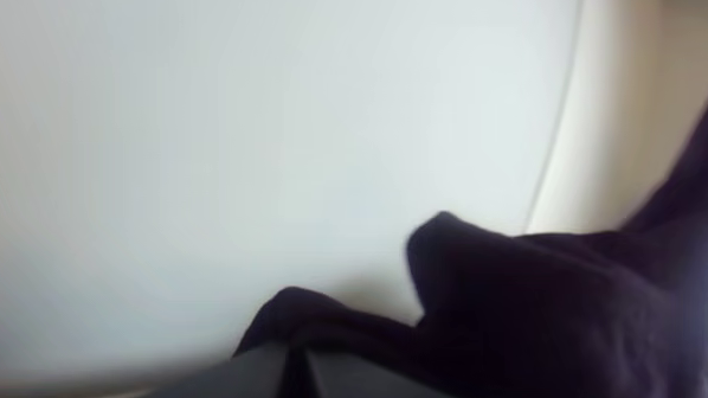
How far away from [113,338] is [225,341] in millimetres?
191

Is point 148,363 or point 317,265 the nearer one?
point 148,363

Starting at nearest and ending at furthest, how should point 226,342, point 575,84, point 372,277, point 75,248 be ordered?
point 75,248 < point 226,342 < point 372,277 < point 575,84

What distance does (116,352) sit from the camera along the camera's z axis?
503 millimetres

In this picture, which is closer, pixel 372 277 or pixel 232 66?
pixel 232 66

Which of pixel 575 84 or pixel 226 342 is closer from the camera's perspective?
pixel 226 342

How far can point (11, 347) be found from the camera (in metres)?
0.391

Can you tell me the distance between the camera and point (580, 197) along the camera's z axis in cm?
124.4

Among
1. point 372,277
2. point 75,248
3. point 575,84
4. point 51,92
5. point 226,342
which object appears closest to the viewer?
point 51,92

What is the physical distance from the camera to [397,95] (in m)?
0.643

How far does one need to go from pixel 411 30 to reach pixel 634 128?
1340 millimetres

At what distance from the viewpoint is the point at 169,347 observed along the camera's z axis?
1.838ft

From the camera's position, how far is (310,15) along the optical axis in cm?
50.8

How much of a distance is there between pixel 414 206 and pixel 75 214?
57.4 cm

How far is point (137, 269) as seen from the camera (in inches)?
19.19

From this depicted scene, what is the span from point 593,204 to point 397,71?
1119 mm

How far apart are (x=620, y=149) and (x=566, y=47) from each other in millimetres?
711

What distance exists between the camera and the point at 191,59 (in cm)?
43.9

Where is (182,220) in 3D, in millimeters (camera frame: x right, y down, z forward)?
(-226, 26, 507)

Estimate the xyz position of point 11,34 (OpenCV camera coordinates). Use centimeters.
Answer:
(-35.4, -19.3, 29.7)

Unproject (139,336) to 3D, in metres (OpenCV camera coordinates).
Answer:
(-0.316, 0.202, 0.519)

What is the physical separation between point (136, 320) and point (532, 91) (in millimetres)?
911

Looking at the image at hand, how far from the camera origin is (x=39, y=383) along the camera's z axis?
43.1 cm
